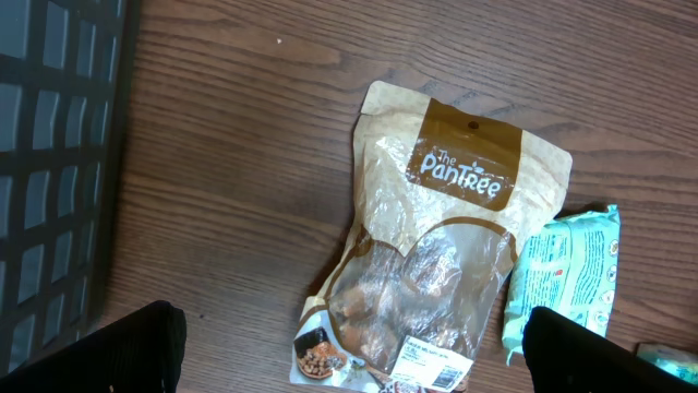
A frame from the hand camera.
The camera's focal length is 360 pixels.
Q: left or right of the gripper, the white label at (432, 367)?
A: right
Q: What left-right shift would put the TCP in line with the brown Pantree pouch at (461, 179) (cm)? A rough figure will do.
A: 7 cm right
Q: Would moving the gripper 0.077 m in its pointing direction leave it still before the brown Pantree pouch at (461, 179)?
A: yep
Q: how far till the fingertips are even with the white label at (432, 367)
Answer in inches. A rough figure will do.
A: 4 in
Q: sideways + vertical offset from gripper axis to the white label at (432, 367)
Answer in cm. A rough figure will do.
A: 6 cm right / 15 cm down
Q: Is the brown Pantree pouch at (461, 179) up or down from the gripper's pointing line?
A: down
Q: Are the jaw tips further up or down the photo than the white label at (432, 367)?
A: up
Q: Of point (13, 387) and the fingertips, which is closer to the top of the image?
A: the fingertips
